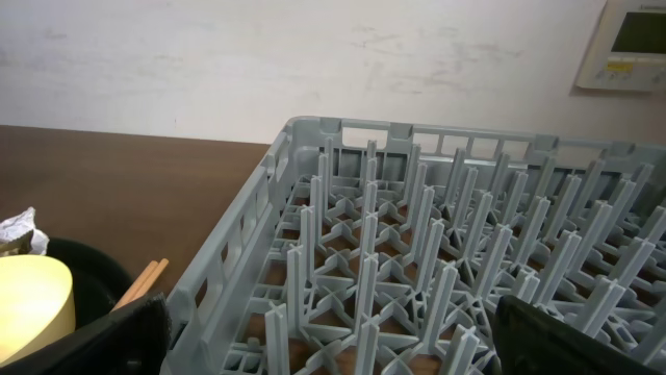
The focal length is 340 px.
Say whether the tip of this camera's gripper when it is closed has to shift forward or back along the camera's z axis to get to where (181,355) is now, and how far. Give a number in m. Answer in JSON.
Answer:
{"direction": "forward", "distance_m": 0.093}

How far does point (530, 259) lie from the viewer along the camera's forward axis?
364 mm

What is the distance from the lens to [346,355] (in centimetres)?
25.5

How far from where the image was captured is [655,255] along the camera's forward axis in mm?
374

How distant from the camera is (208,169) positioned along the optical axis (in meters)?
0.547

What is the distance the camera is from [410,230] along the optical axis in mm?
400

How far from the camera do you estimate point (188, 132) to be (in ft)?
2.133

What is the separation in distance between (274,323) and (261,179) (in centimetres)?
15.7

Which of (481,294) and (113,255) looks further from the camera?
(113,255)

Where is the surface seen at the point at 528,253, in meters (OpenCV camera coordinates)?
(0.204, 0.069, 0.346)

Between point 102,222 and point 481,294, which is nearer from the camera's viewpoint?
point 481,294

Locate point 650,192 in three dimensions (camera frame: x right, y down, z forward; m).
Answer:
(0.415, 0.007, 0.433)

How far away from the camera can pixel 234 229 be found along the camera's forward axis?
260mm

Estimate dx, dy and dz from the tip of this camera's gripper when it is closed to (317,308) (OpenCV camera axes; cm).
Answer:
(-1.0, 6.8, 18.9)

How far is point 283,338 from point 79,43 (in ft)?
2.142

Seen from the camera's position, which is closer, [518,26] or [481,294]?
[481,294]

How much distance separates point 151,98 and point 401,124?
46.2 centimetres

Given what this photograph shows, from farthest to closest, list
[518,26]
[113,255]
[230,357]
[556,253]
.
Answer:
[518,26], [113,255], [556,253], [230,357]

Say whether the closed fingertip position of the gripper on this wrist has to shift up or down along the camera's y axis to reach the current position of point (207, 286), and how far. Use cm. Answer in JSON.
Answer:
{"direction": "down", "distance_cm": 3.7}

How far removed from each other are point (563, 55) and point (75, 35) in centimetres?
84.3

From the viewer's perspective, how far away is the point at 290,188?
449 mm

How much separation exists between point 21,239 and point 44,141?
0.388m

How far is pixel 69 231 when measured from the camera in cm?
39.5

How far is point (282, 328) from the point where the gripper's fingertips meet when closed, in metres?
0.112

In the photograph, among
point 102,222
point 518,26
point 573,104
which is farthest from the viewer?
point 573,104

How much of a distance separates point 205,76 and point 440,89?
1.386ft

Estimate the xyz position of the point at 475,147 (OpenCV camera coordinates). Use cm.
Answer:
(23.6, -6.4, 54.9)
